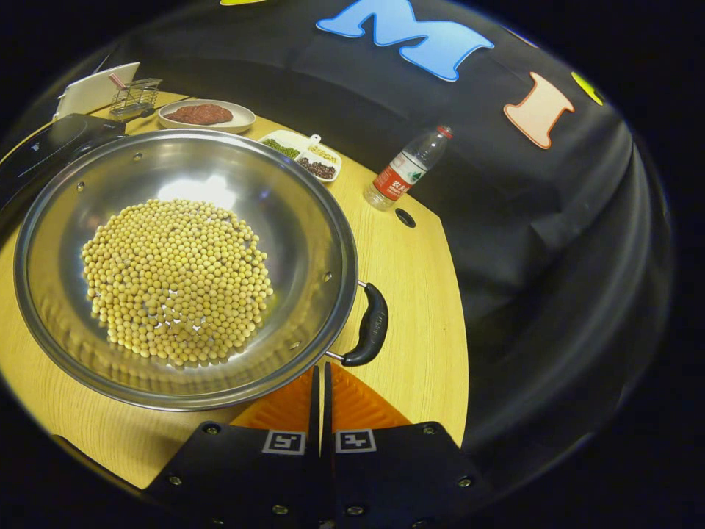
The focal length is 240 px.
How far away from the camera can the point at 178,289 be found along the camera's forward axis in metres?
0.140

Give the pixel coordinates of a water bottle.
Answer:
(410, 166)

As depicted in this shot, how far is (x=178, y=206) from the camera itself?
0.567 ft

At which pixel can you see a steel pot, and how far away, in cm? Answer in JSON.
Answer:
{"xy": [303, 220], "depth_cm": 20.7}

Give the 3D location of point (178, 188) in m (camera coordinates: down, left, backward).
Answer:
(-0.089, 0.169, -0.177)

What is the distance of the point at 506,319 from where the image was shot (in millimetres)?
573

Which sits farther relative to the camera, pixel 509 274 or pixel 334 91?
pixel 509 274

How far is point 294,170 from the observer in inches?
8.15

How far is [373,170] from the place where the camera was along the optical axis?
543 mm

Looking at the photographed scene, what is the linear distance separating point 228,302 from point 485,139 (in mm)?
613

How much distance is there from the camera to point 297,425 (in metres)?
0.073

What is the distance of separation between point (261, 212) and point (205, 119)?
0.319 m

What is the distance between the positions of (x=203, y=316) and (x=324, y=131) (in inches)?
20.59

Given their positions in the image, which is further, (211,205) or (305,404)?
(211,205)

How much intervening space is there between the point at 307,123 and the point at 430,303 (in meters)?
0.507

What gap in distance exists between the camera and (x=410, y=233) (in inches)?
17.40

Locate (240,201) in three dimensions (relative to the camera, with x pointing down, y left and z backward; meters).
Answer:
(-0.073, 0.110, -0.209)

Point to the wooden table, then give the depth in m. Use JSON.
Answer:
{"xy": [421, 293], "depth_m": 0.344}

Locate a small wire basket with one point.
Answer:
(133, 99)

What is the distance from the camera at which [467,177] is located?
50.4 centimetres

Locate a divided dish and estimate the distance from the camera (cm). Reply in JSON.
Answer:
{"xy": [303, 150], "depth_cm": 39.7}

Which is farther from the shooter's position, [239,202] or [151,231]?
[239,202]

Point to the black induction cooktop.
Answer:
(39, 150)
